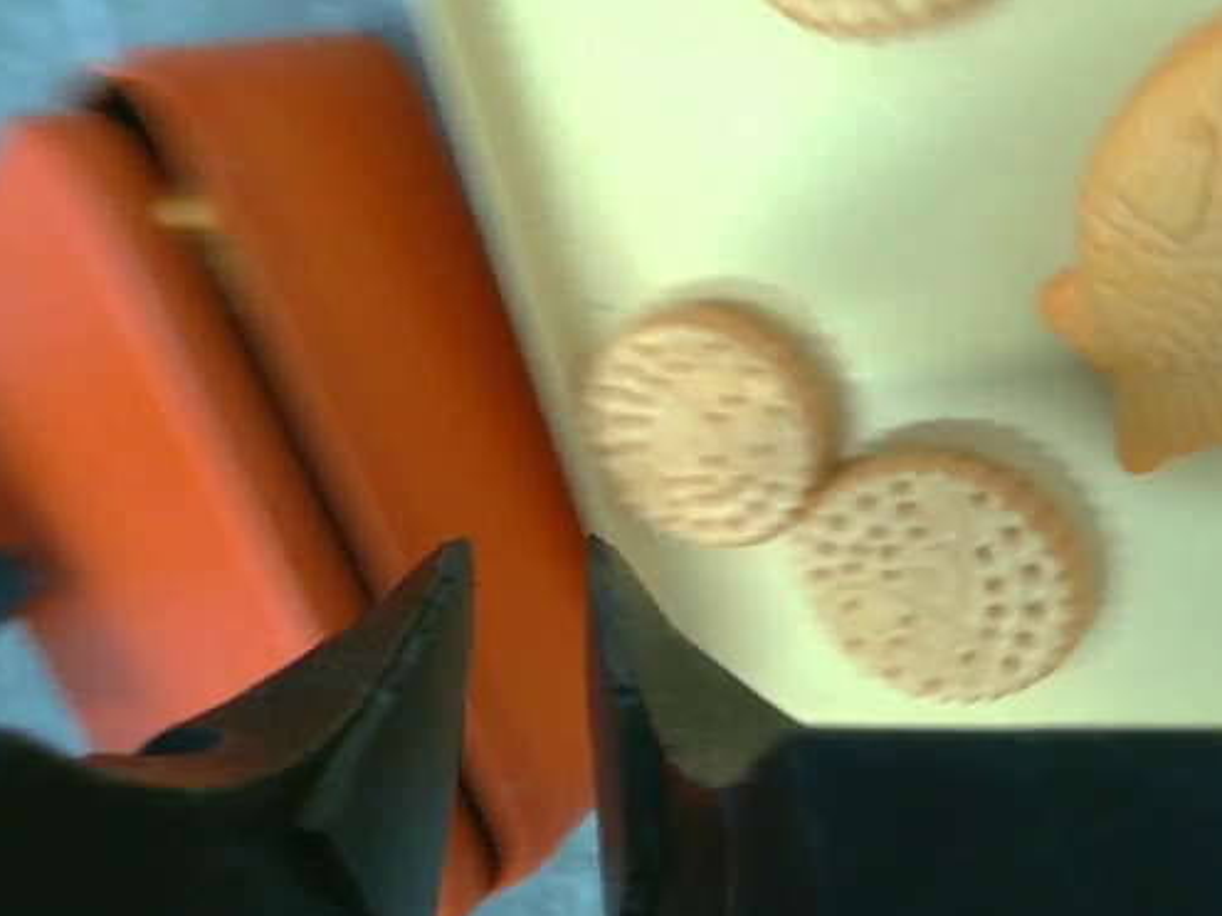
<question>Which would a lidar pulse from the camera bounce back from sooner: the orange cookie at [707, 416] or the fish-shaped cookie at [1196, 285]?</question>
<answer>the fish-shaped cookie</answer>
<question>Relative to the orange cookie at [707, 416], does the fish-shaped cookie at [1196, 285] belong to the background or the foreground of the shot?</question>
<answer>the foreground</answer>
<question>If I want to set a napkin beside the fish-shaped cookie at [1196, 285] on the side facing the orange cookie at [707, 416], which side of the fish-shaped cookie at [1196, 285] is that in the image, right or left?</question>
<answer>left</answer>
